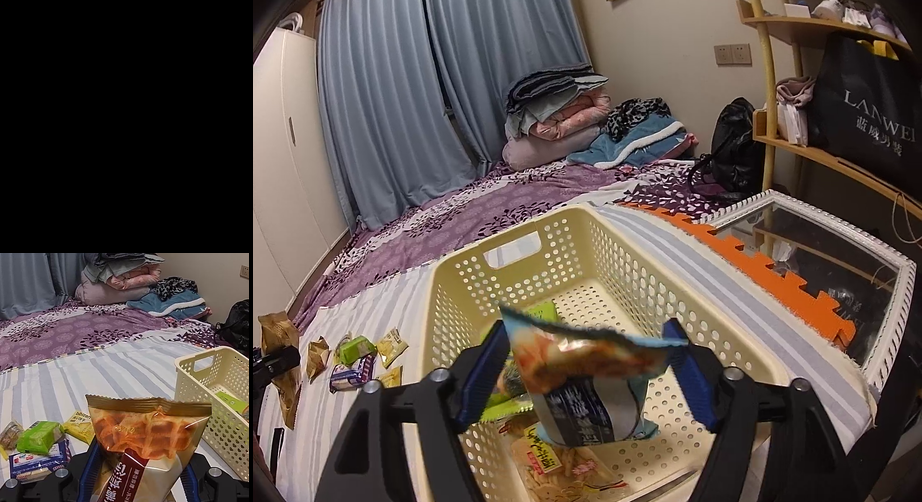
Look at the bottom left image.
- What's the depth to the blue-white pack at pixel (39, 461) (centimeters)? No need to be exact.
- 23 cm
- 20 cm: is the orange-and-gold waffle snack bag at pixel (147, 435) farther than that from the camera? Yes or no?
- no
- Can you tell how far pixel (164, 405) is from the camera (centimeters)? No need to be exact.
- 9 cm
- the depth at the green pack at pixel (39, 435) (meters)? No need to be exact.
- 0.24 m
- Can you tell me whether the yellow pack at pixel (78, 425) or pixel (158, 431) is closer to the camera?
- pixel (158, 431)
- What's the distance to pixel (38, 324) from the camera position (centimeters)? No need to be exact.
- 102 cm
